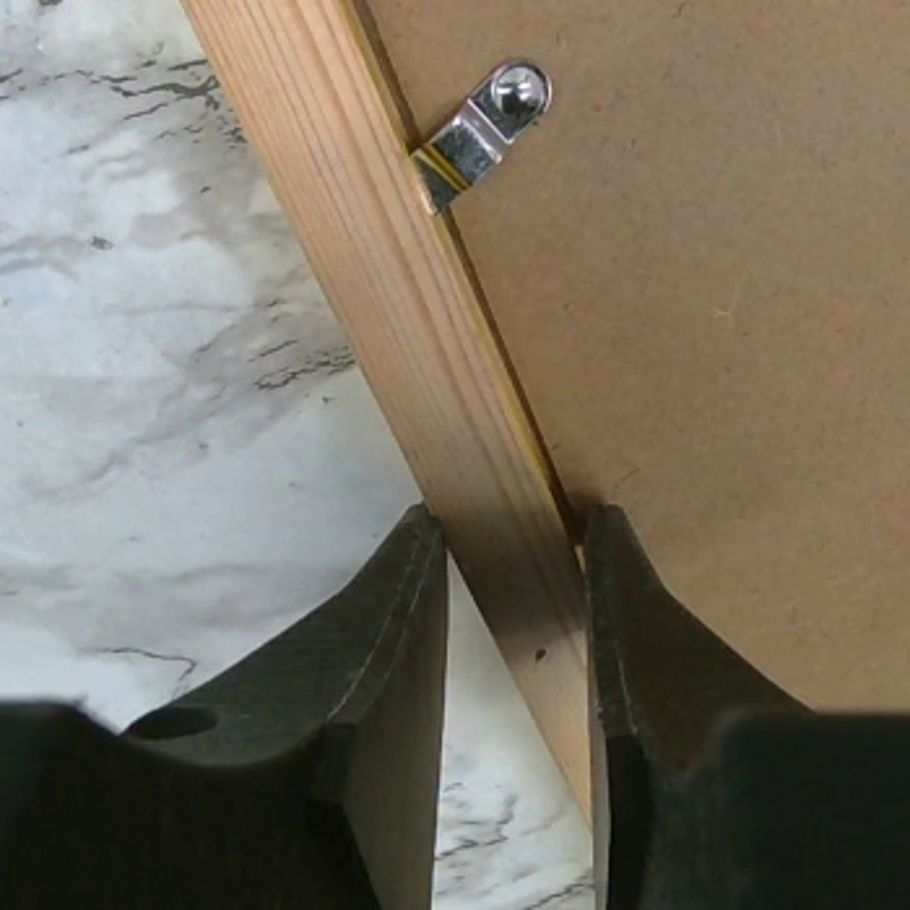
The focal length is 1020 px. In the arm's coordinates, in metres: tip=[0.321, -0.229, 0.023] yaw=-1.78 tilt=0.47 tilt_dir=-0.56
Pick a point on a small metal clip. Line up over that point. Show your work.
Small metal clip: pixel (508, 102)
Where the gripper would land: (518, 528)
Error right in the image ≈ -0.001 m
Error up in the image ≈ 0.060 m
Image right, in the arm's axes = (cos(yaw), sin(yaw)) = (cos(-1.78), sin(-1.78)) = (-0.208, -0.978)
Image up, in the arm's axes = (-sin(yaw), cos(yaw)) = (0.978, -0.208)
Move = error right × image right + error up × image up = -0.001 × (-0.208, -0.978) + 0.060 × (0.978, -0.208) = (0.059, -0.012) m
Target = tip + move = (0.321, -0.229) + (0.059, -0.012) = (0.380, -0.241) m
Distance to move = √(0.059² + (-0.012)²) = 0.060 m
Already lined up (within 0.02 m)? 0.060 ≥ 0.02, so no
